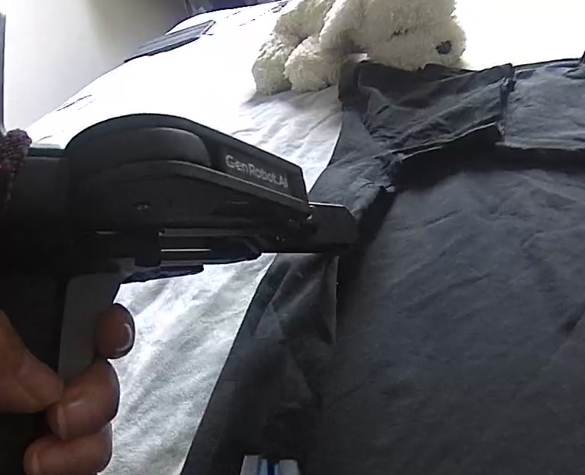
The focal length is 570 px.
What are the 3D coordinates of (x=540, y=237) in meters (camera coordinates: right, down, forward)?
(0.126, -0.003, 0.271)

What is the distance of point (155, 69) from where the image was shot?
1257mm

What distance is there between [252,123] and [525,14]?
0.432m

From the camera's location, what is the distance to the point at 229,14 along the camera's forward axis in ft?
5.579

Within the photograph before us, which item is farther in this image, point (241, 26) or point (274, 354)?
point (241, 26)

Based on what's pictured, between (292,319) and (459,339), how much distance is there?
0.080 m

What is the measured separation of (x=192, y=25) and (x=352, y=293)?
1.593 meters

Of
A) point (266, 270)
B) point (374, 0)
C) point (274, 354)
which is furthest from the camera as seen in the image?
point (374, 0)

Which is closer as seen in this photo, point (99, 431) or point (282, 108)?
point (99, 431)

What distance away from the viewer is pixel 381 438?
7.78 inches

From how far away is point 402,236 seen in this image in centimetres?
31.3

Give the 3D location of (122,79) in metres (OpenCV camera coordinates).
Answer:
(-0.407, -0.397, 1.312)

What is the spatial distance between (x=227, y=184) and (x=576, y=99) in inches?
14.13

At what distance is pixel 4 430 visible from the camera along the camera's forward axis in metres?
0.136

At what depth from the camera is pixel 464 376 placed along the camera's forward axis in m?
0.209

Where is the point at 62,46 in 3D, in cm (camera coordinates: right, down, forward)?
(-89.7, -79.2, 205.1)

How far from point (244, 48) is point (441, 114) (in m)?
0.758

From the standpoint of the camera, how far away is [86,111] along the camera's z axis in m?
1.103

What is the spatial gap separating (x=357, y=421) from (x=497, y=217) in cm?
15.1

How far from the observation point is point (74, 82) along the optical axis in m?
2.114

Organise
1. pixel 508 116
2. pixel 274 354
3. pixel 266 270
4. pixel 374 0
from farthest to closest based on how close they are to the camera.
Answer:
pixel 374 0, pixel 508 116, pixel 266 270, pixel 274 354

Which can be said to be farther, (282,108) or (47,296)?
(282,108)

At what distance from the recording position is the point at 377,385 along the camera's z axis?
0.221 m
